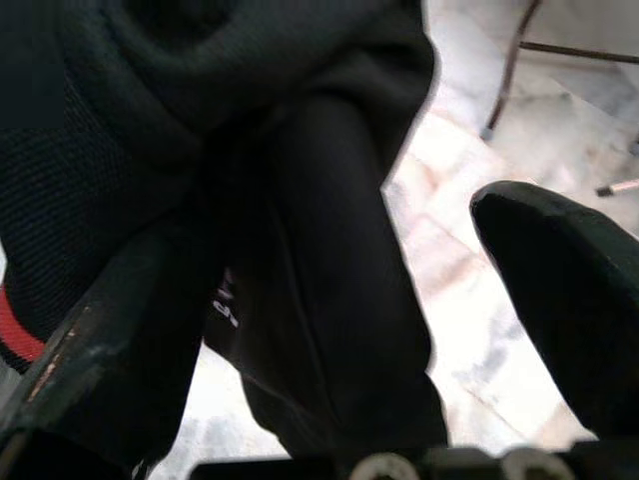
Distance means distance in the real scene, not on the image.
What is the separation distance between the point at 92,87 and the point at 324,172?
43 millimetres

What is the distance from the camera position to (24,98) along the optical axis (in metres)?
0.064

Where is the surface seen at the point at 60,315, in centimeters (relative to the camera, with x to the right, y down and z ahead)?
(-5.0, 1.5, 7.6)

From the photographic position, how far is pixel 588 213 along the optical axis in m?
0.072

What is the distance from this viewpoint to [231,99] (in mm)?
69

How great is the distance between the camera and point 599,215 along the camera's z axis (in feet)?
0.236

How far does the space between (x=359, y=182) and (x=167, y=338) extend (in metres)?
0.048

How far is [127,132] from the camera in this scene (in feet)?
0.207

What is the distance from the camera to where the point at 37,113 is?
0.062m

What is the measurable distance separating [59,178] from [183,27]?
0.103 feet

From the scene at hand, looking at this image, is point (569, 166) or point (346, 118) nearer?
point (346, 118)

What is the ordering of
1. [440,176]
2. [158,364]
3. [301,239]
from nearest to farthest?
[158,364], [301,239], [440,176]

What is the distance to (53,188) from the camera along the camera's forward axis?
0.065 meters

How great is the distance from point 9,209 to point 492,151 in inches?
38.26

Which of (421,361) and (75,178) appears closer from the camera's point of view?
(75,178)

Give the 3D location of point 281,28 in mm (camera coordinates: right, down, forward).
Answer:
(-7, -37, 70)

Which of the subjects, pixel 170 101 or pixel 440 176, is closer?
pixel 170 101

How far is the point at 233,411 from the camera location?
651 millimetres

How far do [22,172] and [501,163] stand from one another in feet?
3.182

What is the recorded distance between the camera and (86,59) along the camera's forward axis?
0.198ft

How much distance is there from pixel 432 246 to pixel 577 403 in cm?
79.7

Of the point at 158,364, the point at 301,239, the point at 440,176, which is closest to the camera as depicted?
the point at 158,364

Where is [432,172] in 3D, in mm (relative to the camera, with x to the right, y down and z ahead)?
(249, -143, 880)
